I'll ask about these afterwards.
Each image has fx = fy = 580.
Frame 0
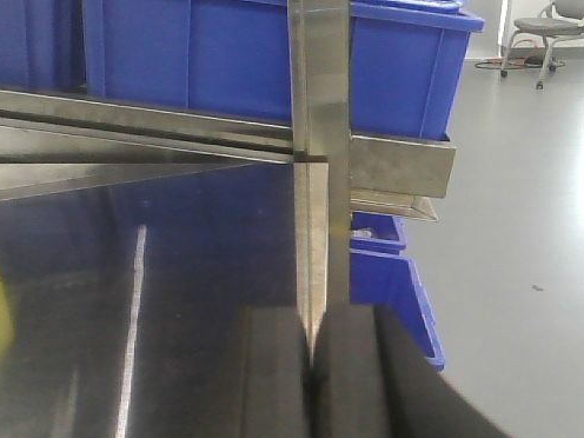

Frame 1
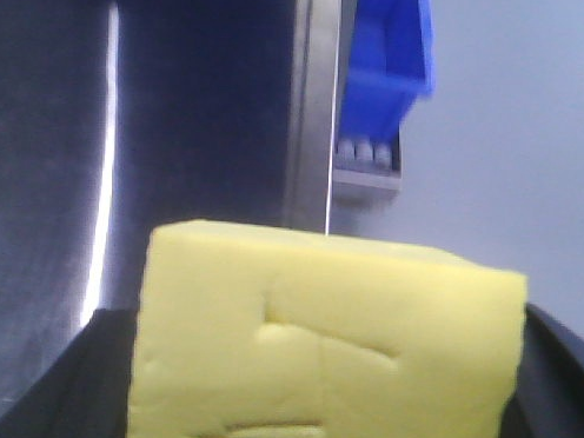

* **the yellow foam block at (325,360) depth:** 8.3 cm
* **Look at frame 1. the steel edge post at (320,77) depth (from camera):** 39.0 cm
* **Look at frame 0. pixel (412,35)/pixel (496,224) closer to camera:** pixel (412,35)
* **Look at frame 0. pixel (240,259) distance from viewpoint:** 43.5 cm
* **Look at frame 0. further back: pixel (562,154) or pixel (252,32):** pixel (562,154)
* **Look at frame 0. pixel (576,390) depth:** 138.5 cm
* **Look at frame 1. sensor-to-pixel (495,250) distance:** 122.7 cm
